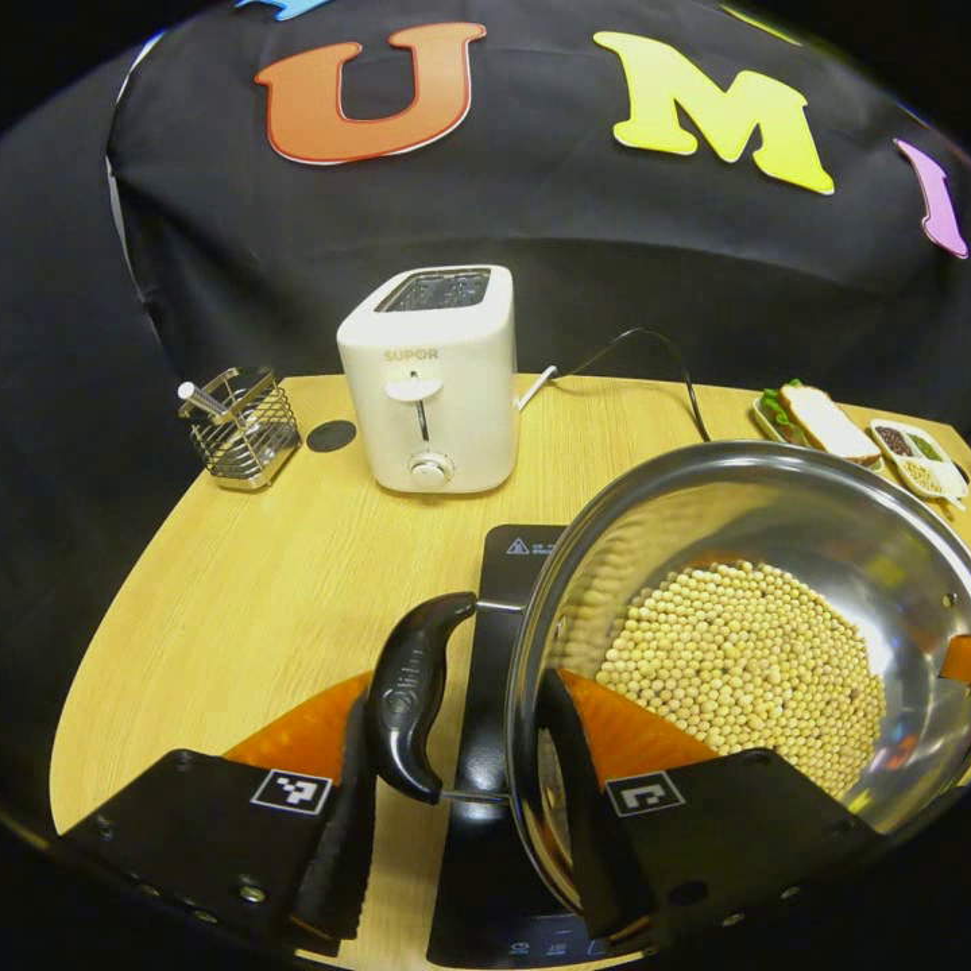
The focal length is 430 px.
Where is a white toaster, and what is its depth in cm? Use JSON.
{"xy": [429, 335], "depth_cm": 26.4}
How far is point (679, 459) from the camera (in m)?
0.185
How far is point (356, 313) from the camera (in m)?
0.292
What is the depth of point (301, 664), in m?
0.254
